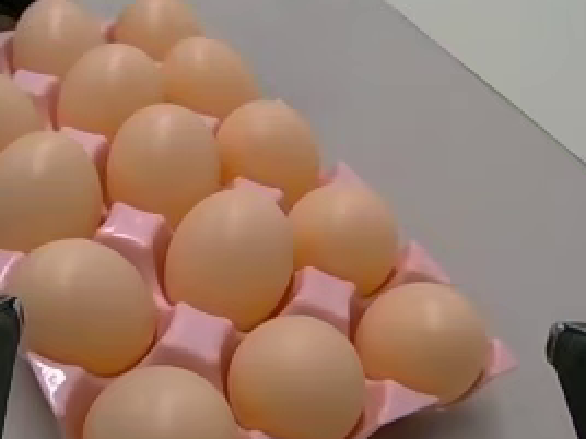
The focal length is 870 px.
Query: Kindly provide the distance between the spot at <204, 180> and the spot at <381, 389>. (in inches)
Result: They're about 3.8 in apart.
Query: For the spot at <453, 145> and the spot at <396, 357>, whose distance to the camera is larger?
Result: The spot at <453, 145> sits farther back.
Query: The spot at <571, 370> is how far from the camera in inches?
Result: Approximately 4.0 in.
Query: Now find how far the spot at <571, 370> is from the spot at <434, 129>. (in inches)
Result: They're about 13.4 in apart.
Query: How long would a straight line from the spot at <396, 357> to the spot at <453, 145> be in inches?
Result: They're about 7.4 in apart.
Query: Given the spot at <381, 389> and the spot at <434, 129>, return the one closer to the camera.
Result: Pretty sure it's the spot at <381, 389>.
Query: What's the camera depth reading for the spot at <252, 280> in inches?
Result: About 10.6 in from the camera.
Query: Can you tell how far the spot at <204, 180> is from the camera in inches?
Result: Maybe 11.8 in.
